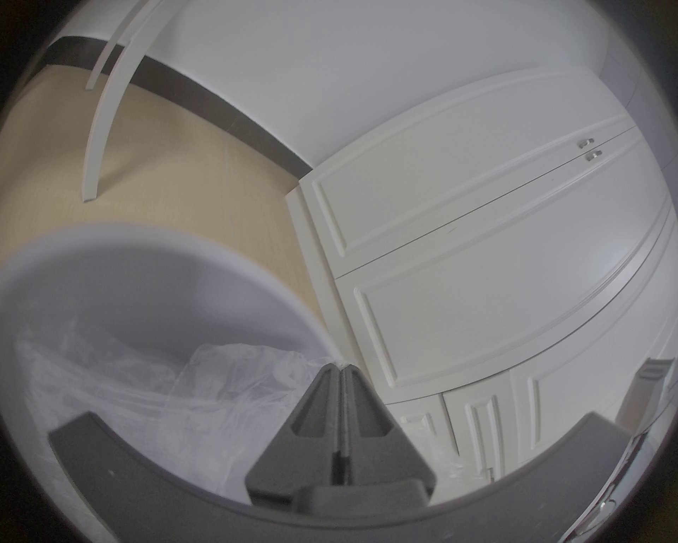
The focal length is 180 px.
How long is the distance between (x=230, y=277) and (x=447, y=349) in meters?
0.486

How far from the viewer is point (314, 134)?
2.156 ft

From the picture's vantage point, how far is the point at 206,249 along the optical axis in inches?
3.01

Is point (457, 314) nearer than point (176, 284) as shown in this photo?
No

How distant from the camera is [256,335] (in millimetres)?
134

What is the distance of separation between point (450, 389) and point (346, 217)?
1.839 feet

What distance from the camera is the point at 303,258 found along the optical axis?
61.7 cm

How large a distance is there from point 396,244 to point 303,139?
0.604 m

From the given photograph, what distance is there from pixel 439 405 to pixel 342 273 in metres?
0.464

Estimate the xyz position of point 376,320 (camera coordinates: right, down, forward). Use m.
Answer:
(0.104, 0.134, 0.478)

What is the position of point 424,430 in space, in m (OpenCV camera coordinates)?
(0.251, 0.466, 0.394)

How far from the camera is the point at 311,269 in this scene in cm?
60.0

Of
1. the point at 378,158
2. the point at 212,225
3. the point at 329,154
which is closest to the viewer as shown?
the point at 212,225

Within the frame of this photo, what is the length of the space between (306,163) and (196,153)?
536 mm

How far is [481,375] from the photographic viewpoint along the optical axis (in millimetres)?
342

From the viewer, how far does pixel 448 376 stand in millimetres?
381

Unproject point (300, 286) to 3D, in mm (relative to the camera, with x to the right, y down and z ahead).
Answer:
(-114, 46, 539)

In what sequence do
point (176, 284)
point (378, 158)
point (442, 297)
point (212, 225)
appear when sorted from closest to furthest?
point (176, 284) → point (212, 225) → point (442, 297) → point (378, 158)

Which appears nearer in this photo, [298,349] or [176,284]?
[176,284]

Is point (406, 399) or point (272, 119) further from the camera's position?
point (272, 119)

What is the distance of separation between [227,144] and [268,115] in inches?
7.19

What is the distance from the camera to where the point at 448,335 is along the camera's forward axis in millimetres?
394

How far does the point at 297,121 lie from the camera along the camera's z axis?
0.571m
